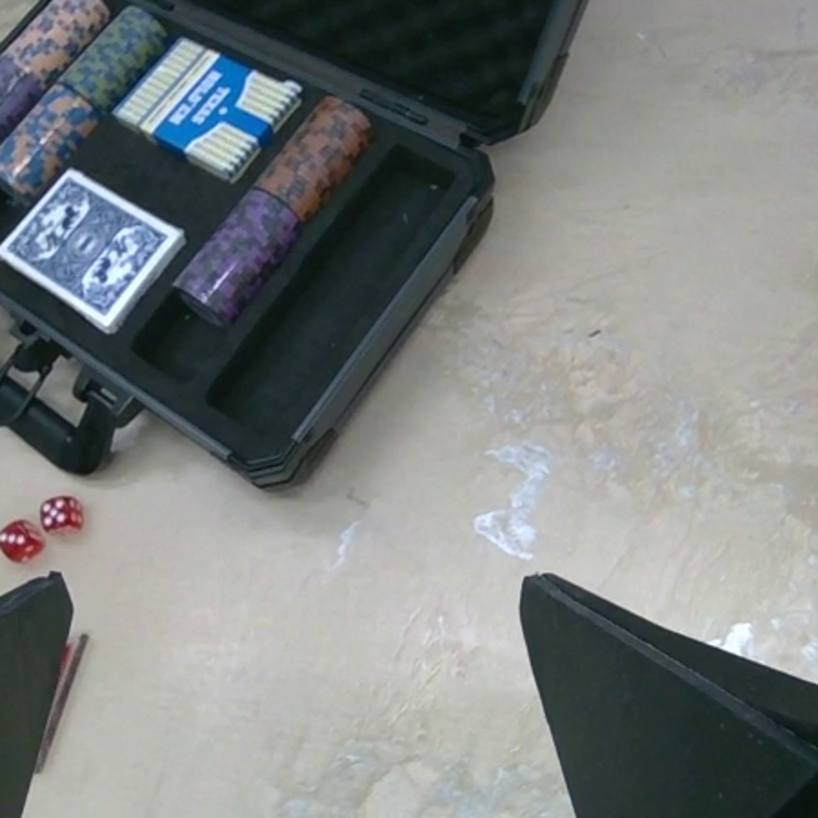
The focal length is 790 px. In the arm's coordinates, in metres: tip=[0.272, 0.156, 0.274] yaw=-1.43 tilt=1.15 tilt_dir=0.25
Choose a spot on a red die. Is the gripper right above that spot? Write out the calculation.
Red die: pixel (59, 509)
Spot straight below the gripper: (416, 671)
Offset right in the picture: about -0.188 m
Offset up in the picture: about 0.086 m
Picture right, in the arm's axes = (cos(yaw), sin(yaw)) = (cos(-1.43), sin(-1.43)) = (0.140, -0.990)
Picture up, in the arm's axes = (-sin(yaw), cos(yaw)) = (0.990, 0.140)
Move = offset right * picture right + offset up * picture up = -0.188 * (0.140, -0.990) + 0.086 * (0.990, 0.140) = (0.059, 0.198) m
New position = tip + move = (0.272, 0.156) + (0.059, 0.198) = (0.331, 0.354) m
Distance to move = sqrt(0.059^2 + 0.198^2) = 0.207 m
Lined up (within 0.02 m)? 0.207 >= 0.02, so no
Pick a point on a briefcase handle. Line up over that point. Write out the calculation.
Briefcase handle: pixel (75, 446)
Spot straight below the gripper: (416, 671)
Offset right in the picture: about -0.177 m
Offset up in the picture: about 0.119 m
Picture right, in the arm's axes = (cos(yaw), sin(yaw)) = (cos(-1.43), sin(-1.43)) = (0.140, -0.990)
Picture up, in the arm's axes = (-sin(yaw), cos(yaw)) = (0.990, 0.140)
Move = offset right * picture right + offset up * picture up = -0.177 * (0.140, -0.990) + 0.119 * (0.990, 0.140) = (0.093, 0.192) m
New position = tip + move = (0.272, 0.156) + (0.093, 0.192) = (0.365, 0.348) m
Distance to move = sqrt(0.093^2 + 0.192^2) = 0.213 m
Lined up before moving (within 0.02 m)? 0.213 >= 0.02, so no
